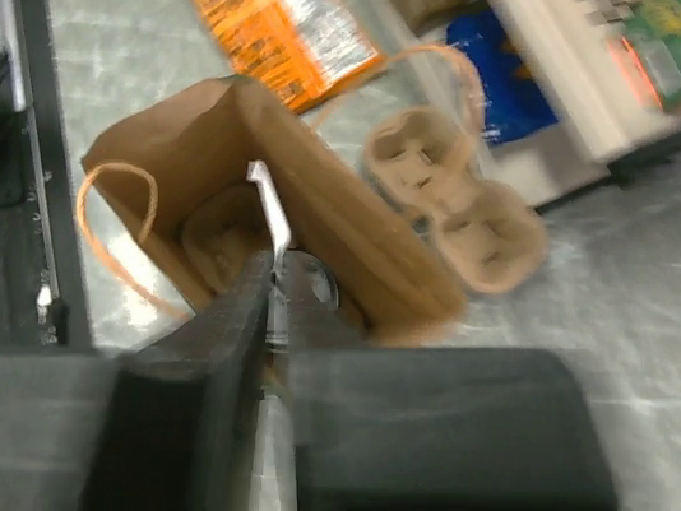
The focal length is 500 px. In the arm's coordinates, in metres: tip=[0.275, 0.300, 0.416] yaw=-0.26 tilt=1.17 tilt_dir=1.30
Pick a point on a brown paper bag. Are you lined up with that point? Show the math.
Brown paper bag: pixel (197, 140)
Going straight down, the gripper lands at: (280, 330)
Gap right in the picture ≈ -0.061 m
Gap up in the picture ≈ 0.119 m
Picture right, in the arm's axes = (cos(yaw), sin(yaw)) = (cos(-0.26), sin(-0.26)) = (0.966, -0.257)
Picture up, in the arm's axes = (-sin(yaw), cos(yaw)) = (0.257, 0.966)
Move = gap right · picture right + gap up · picture up = -0.061 · (0.966, -0.257) + 0.119 · (0.257, 0.966) = (-0.028, 0.131) m
Target = tip + move = (0.275, 0.300) + (-0.028, 0.131) = (0.247, 0.431) m
Length of the move = √((-0.028)² + 0.131²) = 0.134 m
Lined up (within 0.02 m)? 0.134 ≥ 0.02, so no
